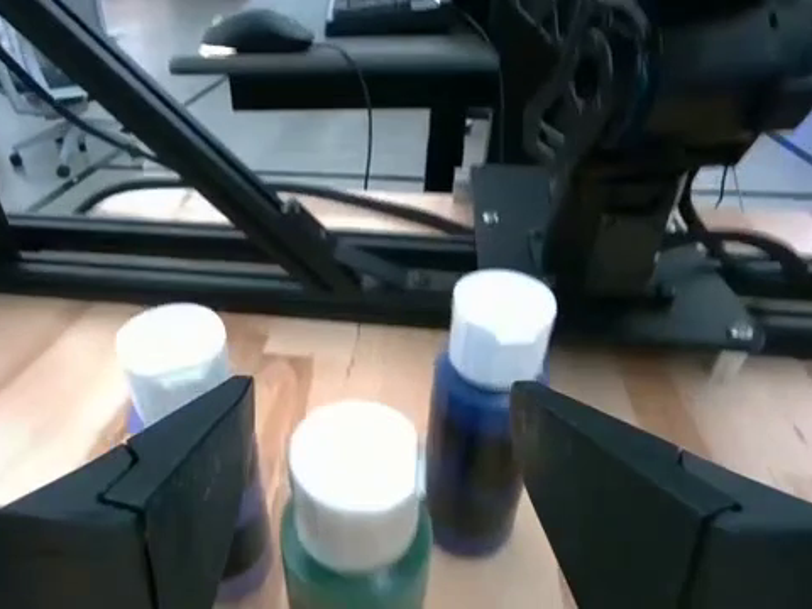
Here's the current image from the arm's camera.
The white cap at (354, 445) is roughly two centimetres across.
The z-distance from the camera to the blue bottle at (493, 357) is fourteen centimetres.
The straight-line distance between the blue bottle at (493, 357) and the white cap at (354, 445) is five centimetres.
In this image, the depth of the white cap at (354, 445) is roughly eleven centimetres.
